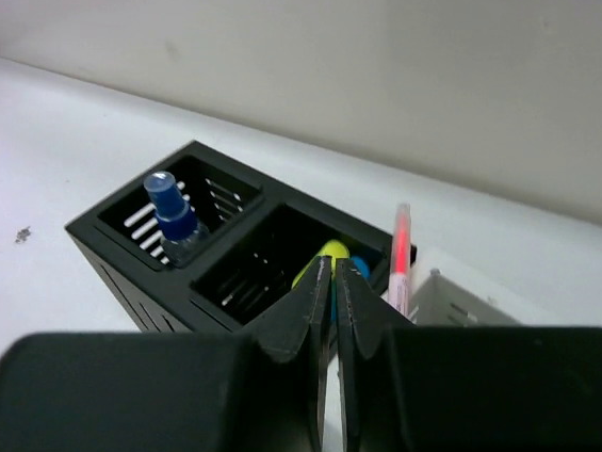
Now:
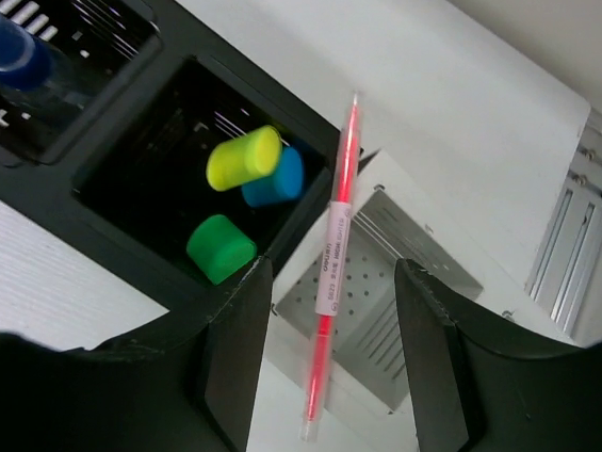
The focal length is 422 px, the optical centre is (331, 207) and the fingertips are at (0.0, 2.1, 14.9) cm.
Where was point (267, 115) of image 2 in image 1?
[337, 231]
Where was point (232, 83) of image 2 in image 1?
[310, 213]
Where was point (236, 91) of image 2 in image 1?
[312, 218]
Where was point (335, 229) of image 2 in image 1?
[394, 294]
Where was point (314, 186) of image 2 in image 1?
[375, 271]
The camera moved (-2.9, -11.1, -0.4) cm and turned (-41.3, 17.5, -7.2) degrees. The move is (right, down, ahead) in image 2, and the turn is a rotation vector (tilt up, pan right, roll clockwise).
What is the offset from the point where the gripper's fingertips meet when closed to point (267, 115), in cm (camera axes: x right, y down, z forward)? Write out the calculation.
Match in image 1: (337, 231)
Lens distortion: small
With the camera's turn undone = (337, 231) rotated by (41.3, -17.5, 7.2) degrees = (201, -144)
Parallax in y = -144 − 115 = -259 px
Pixels from centre = -144 − 207 = -351 px
Depth = (focal length × move down − pixels from centre × move ahead) ÷ parallax = (422 × (-11.1) − (-351) × (-0.4)) ÷ (-259) = (-4684.2 − 140.4) ÷ (-259) = -4824.6 ÷ (-259) = 18.6 cm
Right of the camera = (x − centre x) × depth ÷ focal length = (267 − 331) × 18.6 ÷ 422 = -2.8 cm
Down from the camera = (y − centre y) × depth ÷ focal length = (115 − 207) × 18.6 ÷ 422 = -4.1 cm
From the fingertips = (right, down, depth) − fingertips = (-2.8, -4.1, 18.6) − (0.0, 2.1, 14.9) = (-2.8, -6.2, 3.7) cm
Between the fingers? no
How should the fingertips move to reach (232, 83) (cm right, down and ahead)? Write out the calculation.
Match in image 1: (310, 213)
Lens distortion: small
With the camera's turn undone = (310, 213) rotated by (41.3, -17.5, 7.2) degrees = (162, -187)
Parallax in y = -187 − 83 = -270 px
Pixels from centre = -187 − 207 = -394 px
Depth = (focal length × move down − pixels from centre × move ahead) ÷ parallax = (422 × (-11.1) − (-394) × (-0.4)) ÷ (-270) = (-4684.2 − 157.6) ÷ (-270) = -4841.8 ÷ (-270) = 17.9 cm
Right of the camera = (x − centre x) × depth ÷ focal length = (232 − 331) × 17.9 ÷ 422 = -4.2 cm
Down from the camera = (y − centre y) × depth ÷ focal length = (83 − 207) × 17.9 ÷ 422 = -5.3 cm
From the fingertips = (right, down, depth) − fingertips = (-4.2, -5.3, 17.9) − (0.0, 2.1, 14.9) = (-4.2, -7.4, 3.0) cm
Between the fingers? no
